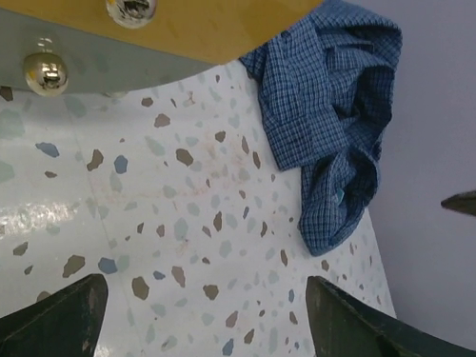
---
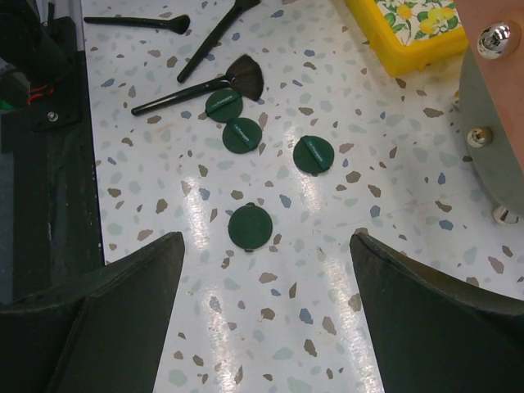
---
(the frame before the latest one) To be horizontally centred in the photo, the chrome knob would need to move right.
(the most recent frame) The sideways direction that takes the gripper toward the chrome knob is right.
